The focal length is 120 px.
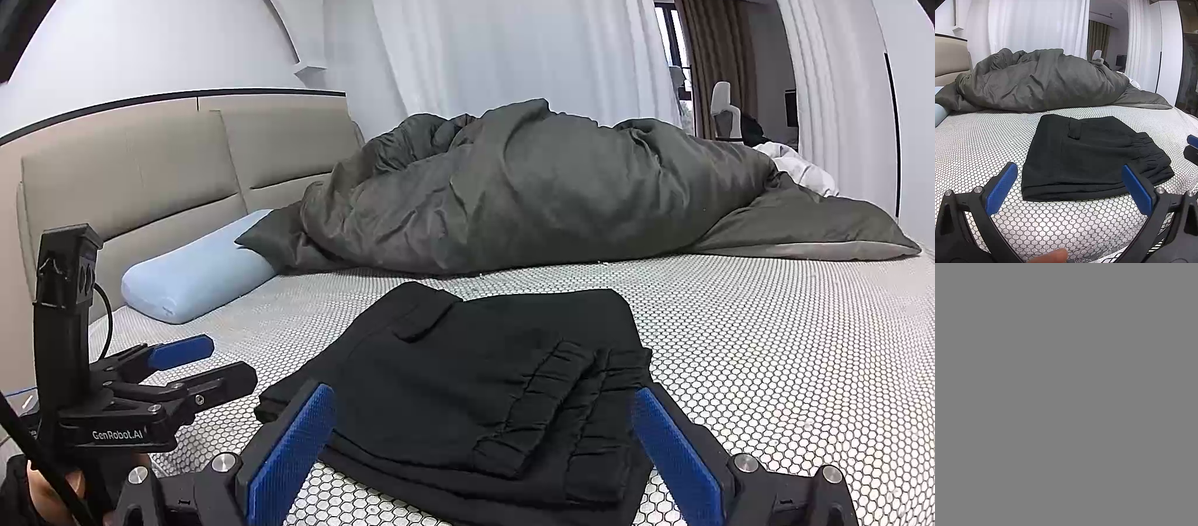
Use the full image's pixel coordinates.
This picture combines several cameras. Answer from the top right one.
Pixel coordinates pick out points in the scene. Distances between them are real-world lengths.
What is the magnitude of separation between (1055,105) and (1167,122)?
642 millimetres

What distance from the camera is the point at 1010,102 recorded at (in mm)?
564

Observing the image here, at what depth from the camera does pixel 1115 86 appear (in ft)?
2.344

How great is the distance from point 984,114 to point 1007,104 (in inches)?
5.08

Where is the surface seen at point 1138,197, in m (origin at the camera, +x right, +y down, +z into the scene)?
(0.051, 0.048, 0.069)

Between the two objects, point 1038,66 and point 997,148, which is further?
point 1038,66

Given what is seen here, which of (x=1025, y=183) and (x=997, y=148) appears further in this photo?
(x=997, y=148)

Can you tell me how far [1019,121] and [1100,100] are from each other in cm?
45.9

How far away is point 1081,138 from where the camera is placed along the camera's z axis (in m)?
0.332

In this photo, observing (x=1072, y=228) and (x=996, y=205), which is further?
(x=1072, y=228)

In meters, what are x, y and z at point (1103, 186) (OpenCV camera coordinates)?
(0.068, 0.104, 0.209)

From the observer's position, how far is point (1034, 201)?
184 millimetres

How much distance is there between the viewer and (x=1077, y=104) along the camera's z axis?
65.2 cm

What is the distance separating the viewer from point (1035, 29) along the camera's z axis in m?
1.366

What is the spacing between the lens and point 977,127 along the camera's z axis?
41.1 centimetres

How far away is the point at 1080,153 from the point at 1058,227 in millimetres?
173

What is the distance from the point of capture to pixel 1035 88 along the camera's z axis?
1.978 feet
